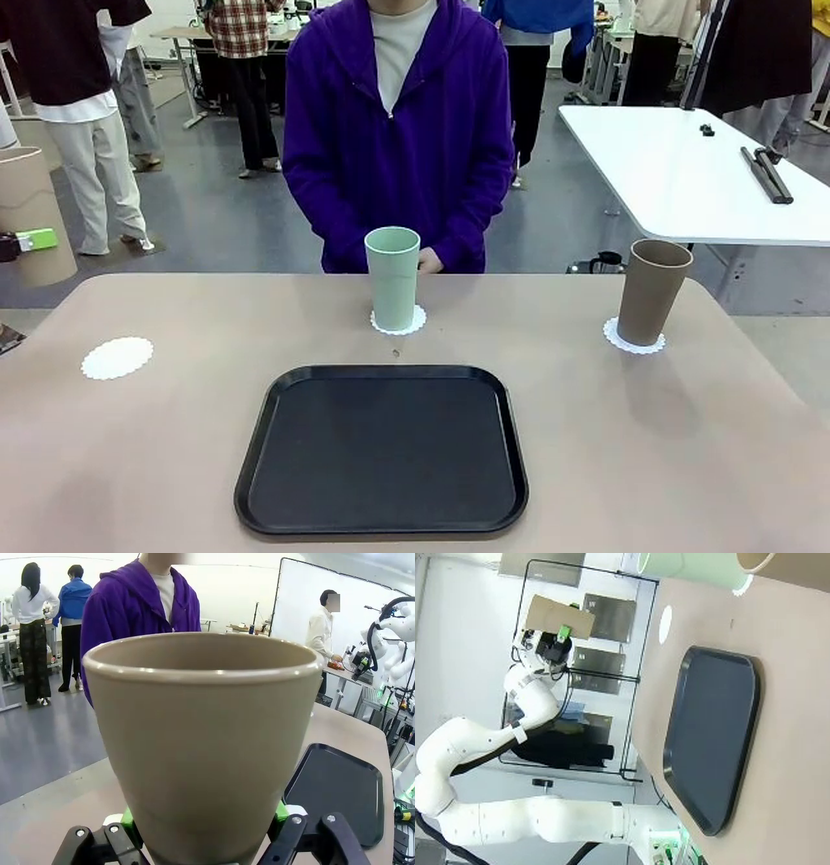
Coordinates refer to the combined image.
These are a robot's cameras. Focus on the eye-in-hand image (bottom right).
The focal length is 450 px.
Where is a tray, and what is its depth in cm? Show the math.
Position in the image: (711, 737)
Endpoints: (694, 819), (727, 652)
Apparent size = √((727 − 694)² + (819 − 652)²) = 170 px
True size ≈ 26.6 cm
Distance from the camera = focal length × true size ÷ apparent size = 450 × 26.6 ÷ 170 = 70.4 cm
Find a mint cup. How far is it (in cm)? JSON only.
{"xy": [692, 558], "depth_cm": 59.8}
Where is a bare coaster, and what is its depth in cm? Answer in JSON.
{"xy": [665, 623], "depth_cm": 107.6}
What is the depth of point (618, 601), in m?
4.16
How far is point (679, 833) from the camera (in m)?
1.16
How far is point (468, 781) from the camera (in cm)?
438.0
